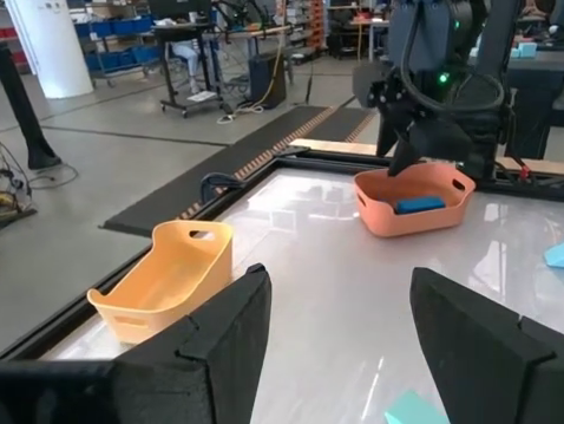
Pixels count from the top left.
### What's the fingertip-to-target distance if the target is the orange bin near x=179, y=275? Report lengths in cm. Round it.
The orange bin near x=179, y=275 is 41 cm away.

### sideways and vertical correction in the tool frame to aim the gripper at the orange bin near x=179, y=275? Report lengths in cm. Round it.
The gripper should go 17 cm left and 18 cm down.

